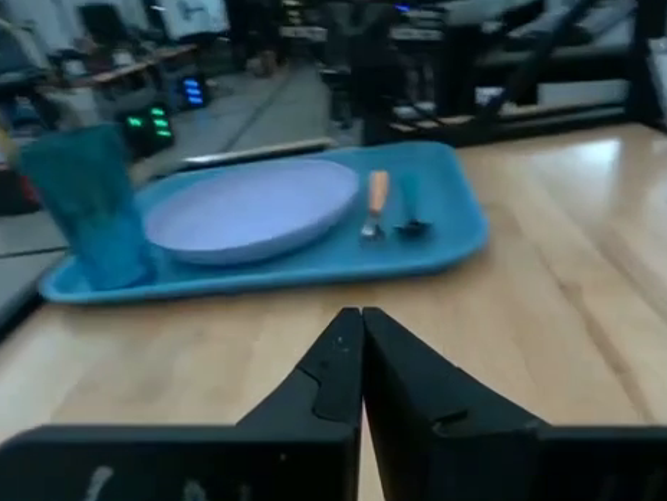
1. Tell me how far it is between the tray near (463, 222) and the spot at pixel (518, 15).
roughly 78.4 centimetres
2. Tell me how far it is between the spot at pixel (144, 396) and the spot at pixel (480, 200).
roughly 38.3 centimetres
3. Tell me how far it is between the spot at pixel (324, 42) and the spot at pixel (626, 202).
roughly 34.7 centimetres
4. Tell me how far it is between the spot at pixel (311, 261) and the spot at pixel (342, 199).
roughly 10.8 centimetres
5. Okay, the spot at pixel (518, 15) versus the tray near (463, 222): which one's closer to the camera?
the tray near (463, 222)
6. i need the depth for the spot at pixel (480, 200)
roughly 51.3 centimetres
